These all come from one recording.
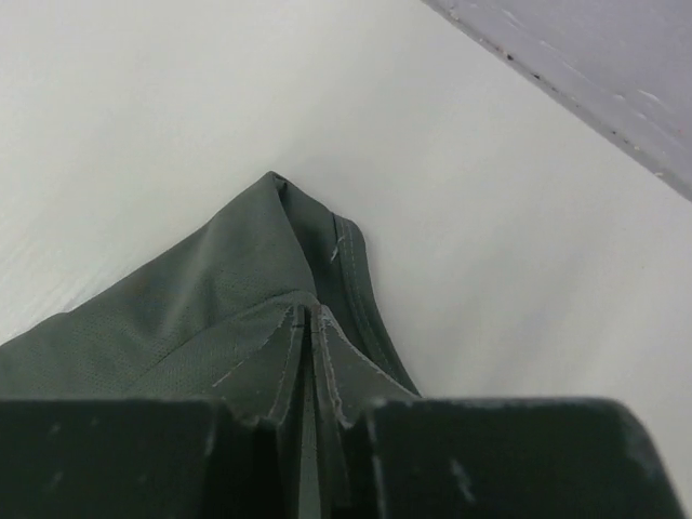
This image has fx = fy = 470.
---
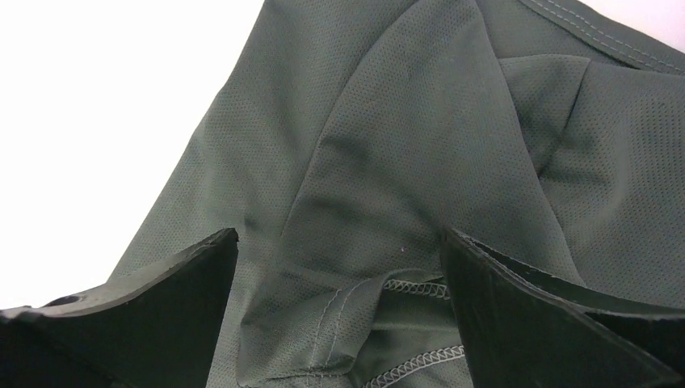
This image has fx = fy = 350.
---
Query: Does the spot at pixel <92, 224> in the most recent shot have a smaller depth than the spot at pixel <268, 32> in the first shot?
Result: Yes.
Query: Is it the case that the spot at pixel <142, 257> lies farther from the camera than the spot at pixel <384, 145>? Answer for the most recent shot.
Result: Yes.
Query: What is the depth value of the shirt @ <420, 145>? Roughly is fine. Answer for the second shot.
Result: 15 cm.
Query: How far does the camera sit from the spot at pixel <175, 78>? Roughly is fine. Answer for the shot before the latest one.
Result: 22 cm.
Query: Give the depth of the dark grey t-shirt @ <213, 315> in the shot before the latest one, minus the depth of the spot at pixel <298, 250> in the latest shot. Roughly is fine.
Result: 3 cm.
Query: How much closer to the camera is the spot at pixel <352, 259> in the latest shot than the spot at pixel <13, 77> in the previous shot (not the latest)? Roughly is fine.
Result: 5 cm.
